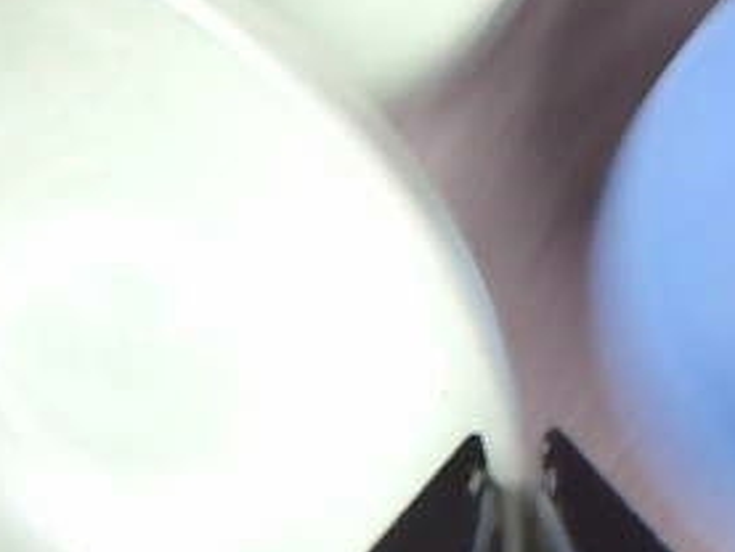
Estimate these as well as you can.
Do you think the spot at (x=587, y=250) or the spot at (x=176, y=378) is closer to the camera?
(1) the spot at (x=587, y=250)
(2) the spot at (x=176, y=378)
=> 2
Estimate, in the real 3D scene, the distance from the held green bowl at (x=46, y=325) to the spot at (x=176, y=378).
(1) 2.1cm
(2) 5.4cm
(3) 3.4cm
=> 1
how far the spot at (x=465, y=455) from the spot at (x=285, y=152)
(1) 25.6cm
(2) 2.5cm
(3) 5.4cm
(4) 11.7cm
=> 3
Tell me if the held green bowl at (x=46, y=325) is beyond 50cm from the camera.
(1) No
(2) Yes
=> 1
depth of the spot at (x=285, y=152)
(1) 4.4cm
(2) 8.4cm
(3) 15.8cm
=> 3
